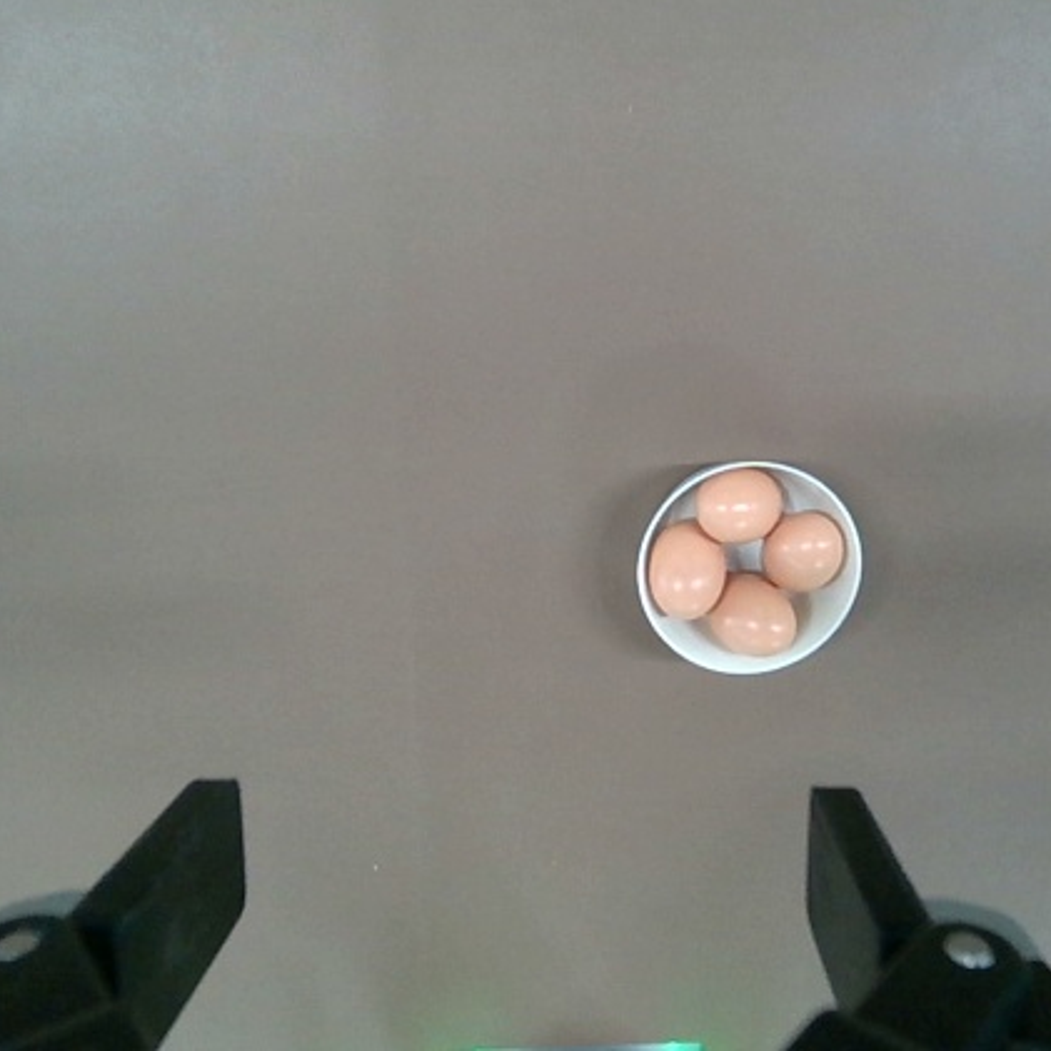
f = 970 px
Q1. How much distance separates the camera from the bowl seen at (822, 612)? Use a full sentence.
A1. The range from the camera to the bowl seen at (822, 612) is 521 millimetres.

Q2. What's the brown egg seen at (755, 620)'s width? Use a full sentence.
A2. The brown egg seen at (755, 620) is roughly 45 millimetres across.

Q3. Estimate how far from the lens the brown egg seen at (755, 620) is. Use a full sentence.
A3. The brown egg seen at (755, 620) lies at roughly 506 millimetres from the camera.

